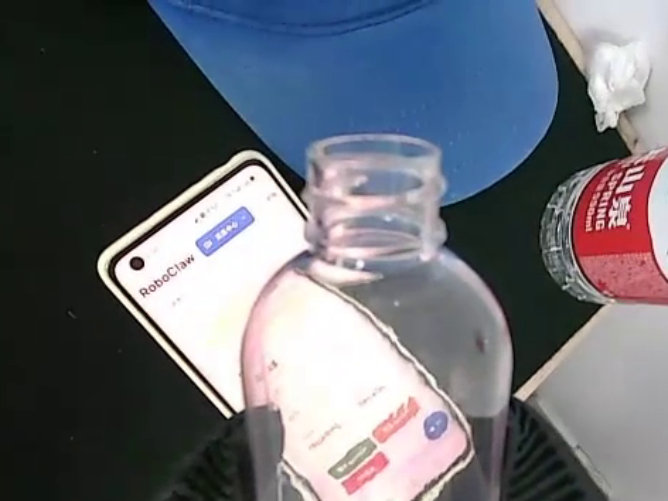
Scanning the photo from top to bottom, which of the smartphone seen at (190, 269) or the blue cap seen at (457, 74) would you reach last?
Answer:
The smartphone.
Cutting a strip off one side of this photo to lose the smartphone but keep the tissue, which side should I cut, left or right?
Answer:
Left.
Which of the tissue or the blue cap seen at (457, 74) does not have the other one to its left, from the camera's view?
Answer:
The blue cap.
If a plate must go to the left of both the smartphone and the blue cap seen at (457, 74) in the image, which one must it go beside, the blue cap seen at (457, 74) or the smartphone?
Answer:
The smartphone.
